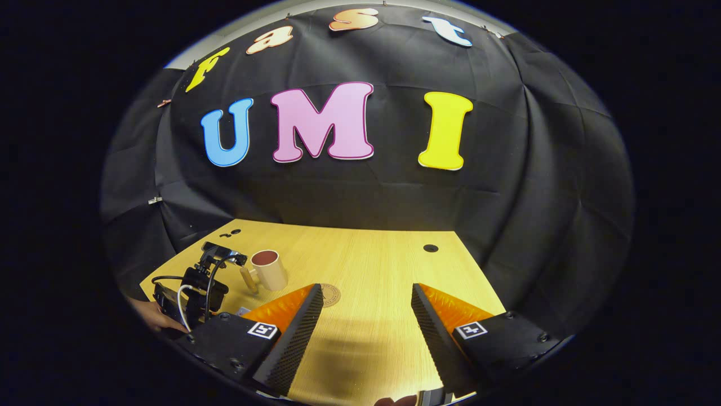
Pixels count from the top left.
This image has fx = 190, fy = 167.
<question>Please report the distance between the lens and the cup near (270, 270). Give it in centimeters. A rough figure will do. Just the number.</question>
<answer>37</answer>
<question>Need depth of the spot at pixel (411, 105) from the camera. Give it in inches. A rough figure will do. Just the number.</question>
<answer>19</answer>
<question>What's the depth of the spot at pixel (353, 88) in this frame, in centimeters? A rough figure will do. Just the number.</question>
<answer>46</answer>
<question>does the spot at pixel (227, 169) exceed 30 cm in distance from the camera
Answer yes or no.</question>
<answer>Yes</answer>
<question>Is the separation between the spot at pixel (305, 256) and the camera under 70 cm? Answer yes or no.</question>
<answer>Yes</answer>
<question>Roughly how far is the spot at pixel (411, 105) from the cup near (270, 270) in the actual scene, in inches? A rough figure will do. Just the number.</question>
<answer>26</answer>
